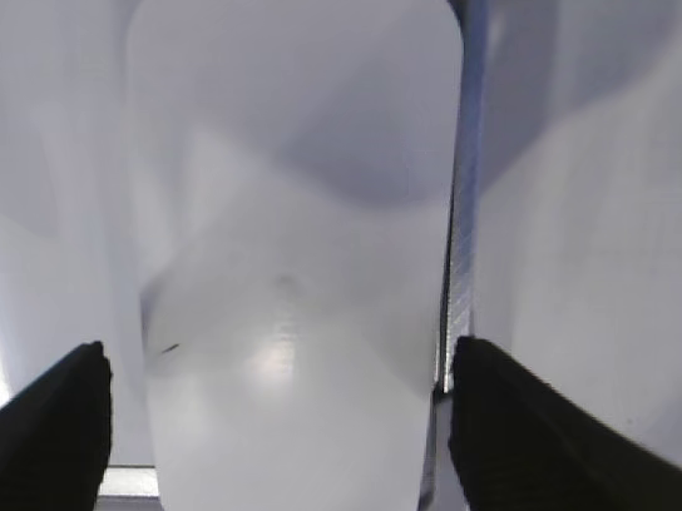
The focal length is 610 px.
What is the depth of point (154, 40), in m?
0.117
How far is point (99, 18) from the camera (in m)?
0.140
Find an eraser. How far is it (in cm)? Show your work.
Location: (293, 261)
Edge pixels: (139, 259), (445, 259)
Apparent span = 445 - 139 = 306 px
True span ≈ 6.1 cm
Depth = focal length · true span / apparent span = 610 · 6.1 / 306 = 12.2 cm
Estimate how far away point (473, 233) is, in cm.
15.1
